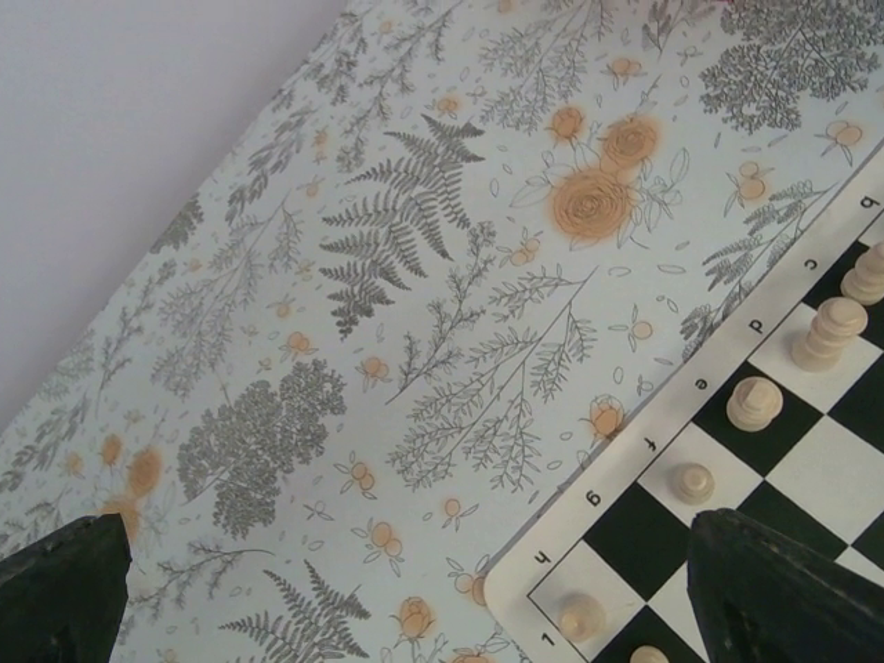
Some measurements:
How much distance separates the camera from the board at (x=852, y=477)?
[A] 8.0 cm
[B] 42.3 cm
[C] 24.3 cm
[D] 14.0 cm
[C]
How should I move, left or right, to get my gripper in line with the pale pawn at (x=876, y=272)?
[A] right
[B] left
[A]
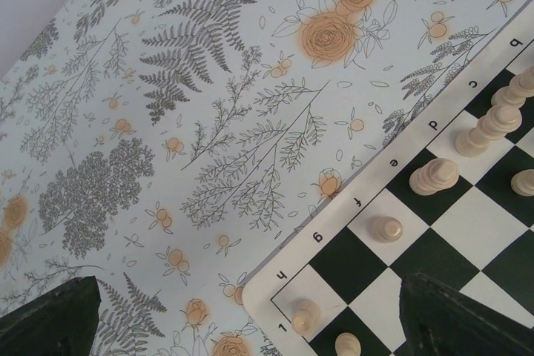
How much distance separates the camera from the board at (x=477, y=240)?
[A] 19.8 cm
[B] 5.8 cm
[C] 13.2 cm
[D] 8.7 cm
[A]
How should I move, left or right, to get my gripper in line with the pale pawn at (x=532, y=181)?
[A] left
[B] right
[B]
